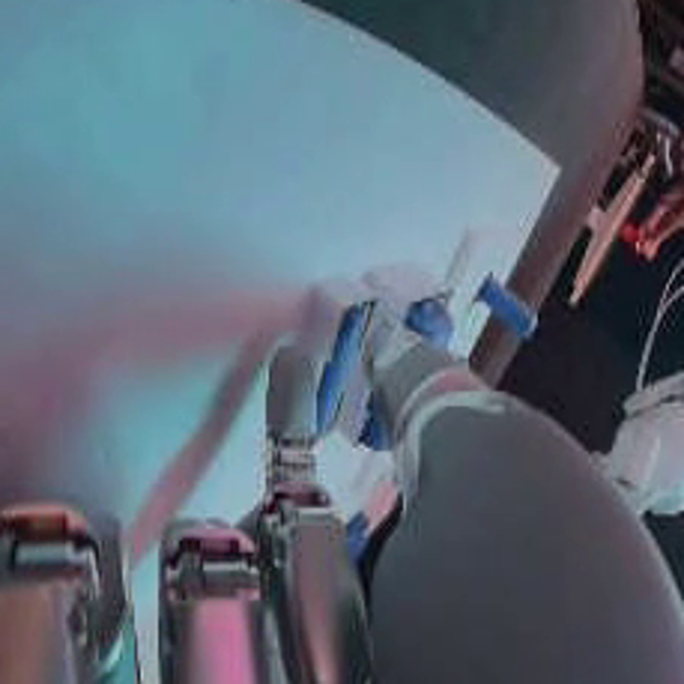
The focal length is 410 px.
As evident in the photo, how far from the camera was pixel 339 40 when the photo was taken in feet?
0.317

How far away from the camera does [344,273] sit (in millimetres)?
149

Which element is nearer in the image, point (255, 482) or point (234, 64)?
point (234, 64)

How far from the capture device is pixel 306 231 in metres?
0.122

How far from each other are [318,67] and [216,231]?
0.135ft

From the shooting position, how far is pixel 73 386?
0.259 ft

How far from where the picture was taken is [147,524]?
11.9 centimetres

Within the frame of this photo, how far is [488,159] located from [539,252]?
273mm

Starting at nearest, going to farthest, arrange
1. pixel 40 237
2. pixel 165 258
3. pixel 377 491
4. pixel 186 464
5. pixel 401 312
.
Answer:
pixel 40 237 → pixel 165 258 → pixel 186 464 → pixel 401 312 → pixel 377 491

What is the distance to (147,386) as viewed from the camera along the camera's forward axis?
0.098 meters

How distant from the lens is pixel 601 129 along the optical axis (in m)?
0.378

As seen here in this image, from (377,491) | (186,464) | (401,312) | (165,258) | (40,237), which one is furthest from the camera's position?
(377,491)

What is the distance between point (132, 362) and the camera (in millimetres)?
91

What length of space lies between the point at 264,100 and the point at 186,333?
0.162 ft

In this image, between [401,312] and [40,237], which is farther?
[401,312]

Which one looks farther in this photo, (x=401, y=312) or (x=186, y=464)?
(x=401, y=312)

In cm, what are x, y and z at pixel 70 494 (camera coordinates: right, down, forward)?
(-7.1, 2.7, 8.7)

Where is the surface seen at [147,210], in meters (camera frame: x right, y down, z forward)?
(-0.040, -0.023, 0.079)

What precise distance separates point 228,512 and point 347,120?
126 millimetres

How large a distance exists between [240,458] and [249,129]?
0.096m

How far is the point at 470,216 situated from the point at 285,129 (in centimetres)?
14.0

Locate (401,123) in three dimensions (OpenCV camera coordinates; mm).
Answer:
(19, -60, 133)

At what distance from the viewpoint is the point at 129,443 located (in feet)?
0.327
